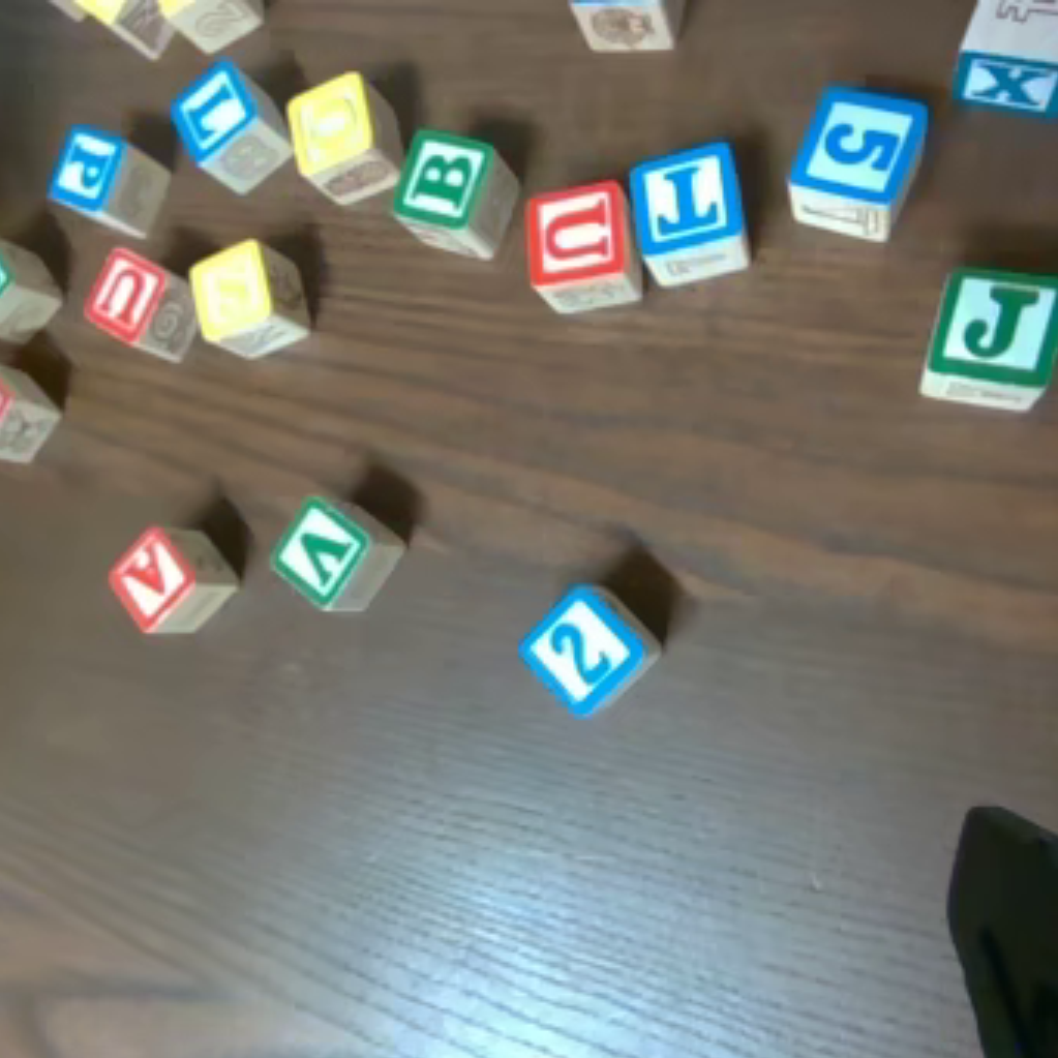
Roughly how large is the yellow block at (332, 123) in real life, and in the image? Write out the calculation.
Real size: about 2.8 cm
Edges: (296, 139), (368, 108)
Apparent size = sqrt((368 - 296)^2 + (139 - 108)^2) = 78 px
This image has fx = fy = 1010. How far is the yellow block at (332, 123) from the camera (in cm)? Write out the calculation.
Depth = focal length * real size / apparent size = 1010 * 2.8 / 78 = 36.3 cm
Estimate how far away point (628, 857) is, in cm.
32.6
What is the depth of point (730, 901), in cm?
31.3
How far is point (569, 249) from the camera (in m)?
0.315
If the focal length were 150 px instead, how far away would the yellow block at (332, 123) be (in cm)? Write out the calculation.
Depth = focal length * real size / apparent size = 150 * 2.8 / 78 = 5.4 cm
